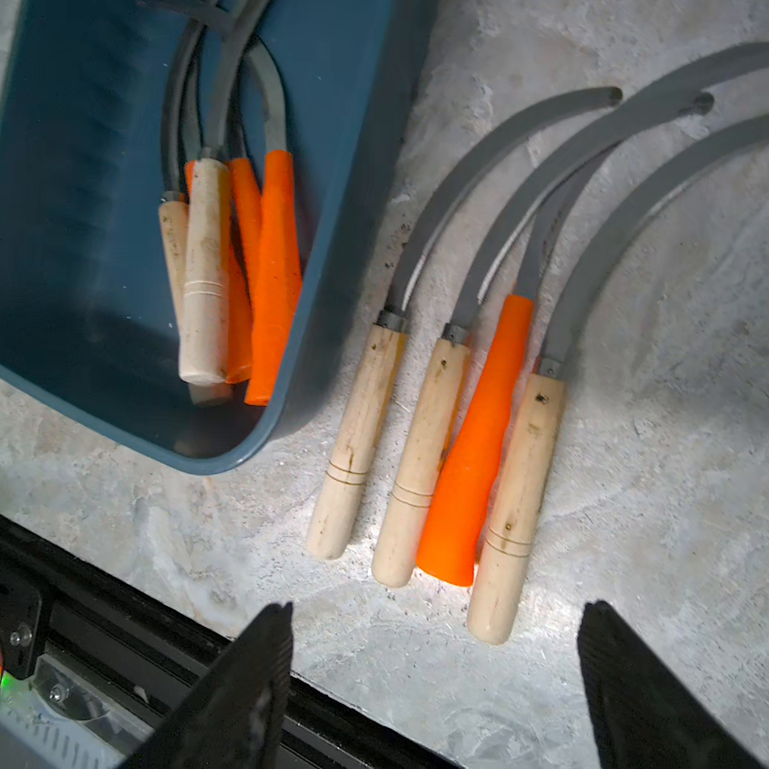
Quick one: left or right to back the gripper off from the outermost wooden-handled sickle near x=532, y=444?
left
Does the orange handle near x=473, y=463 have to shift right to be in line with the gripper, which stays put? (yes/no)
No
